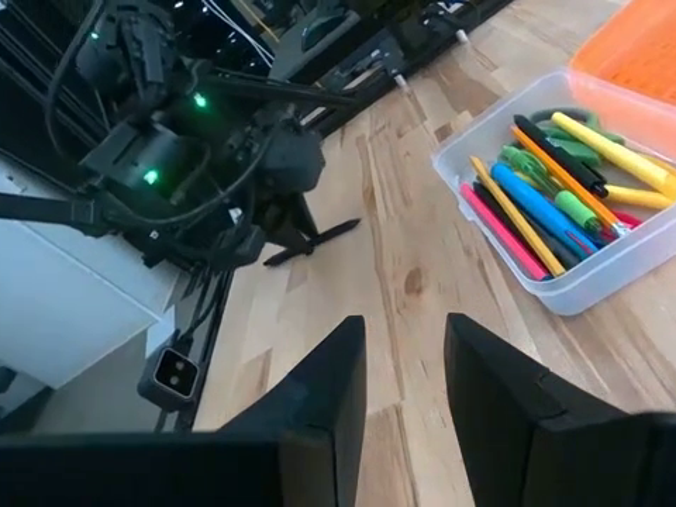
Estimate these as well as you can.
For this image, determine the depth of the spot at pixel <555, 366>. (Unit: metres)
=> about 0.242 metres
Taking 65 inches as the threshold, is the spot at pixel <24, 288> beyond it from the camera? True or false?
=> true
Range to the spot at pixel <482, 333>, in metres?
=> about 0.091 metres
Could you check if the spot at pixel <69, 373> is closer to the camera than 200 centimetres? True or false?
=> false
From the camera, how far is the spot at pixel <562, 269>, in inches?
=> about 10.2 inches
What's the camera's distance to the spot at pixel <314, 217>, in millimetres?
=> about 571 millimetres
